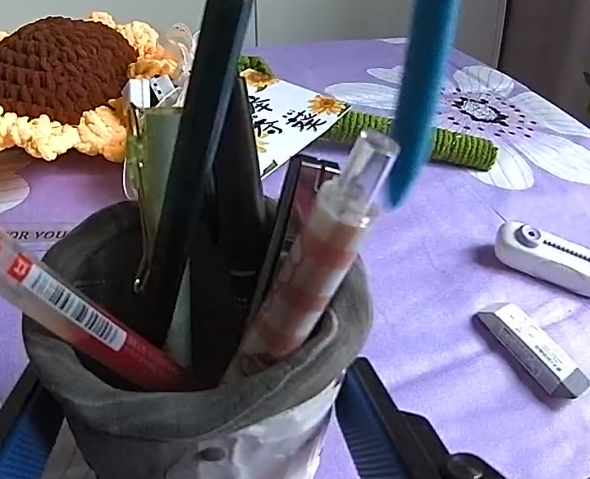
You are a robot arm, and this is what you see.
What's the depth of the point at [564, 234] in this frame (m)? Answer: about 0.288 metres
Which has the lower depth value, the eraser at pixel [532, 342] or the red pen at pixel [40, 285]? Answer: the red pen
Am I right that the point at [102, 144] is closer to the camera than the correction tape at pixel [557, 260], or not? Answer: no
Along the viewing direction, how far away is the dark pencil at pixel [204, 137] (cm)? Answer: about 9.3 centimetres
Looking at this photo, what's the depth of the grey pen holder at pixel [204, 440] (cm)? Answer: about 7.9 centimetres
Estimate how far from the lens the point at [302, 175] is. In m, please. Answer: about 0.100 metres
